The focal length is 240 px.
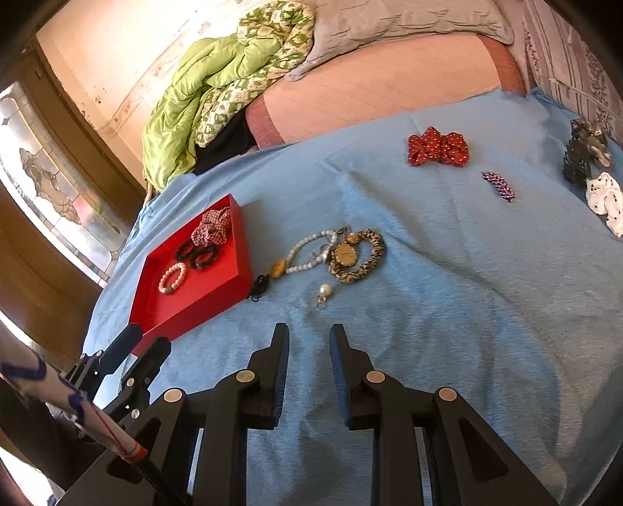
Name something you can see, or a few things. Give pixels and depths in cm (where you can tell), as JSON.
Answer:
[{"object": "red tray", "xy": [241, 249]}, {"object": "bead necklace", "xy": [308, 253]}, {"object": "leopard bracelet", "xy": [366, 257]}, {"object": "pearl pendant", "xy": [325, 290], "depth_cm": 22.5}, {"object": "small purple clip", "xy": [498, 185], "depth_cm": 19.7}, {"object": "red dotted bow", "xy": [438, 150], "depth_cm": 25.0}]

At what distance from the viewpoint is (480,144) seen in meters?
0.257

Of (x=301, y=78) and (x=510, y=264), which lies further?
(x=301, y=78)

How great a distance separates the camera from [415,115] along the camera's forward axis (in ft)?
1.299

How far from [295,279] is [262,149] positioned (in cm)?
54.7

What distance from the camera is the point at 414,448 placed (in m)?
0.045

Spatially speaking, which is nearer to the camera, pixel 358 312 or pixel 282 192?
pixel 358 312

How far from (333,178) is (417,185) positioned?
5.45 inches

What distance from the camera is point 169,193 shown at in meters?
0.693

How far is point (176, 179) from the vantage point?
27.07 inches

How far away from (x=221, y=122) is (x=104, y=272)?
90.8cm

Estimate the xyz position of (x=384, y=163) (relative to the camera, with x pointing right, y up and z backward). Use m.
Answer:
(0.118, 0.159, -0.324)

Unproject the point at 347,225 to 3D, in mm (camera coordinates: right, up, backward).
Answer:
(48, 51, -278)

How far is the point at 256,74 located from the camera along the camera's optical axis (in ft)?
1.567

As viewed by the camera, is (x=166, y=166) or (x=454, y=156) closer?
(x=454, y=156)

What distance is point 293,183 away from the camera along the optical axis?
0.406 m

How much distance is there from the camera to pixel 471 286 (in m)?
0.157

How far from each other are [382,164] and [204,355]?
1.167 ft
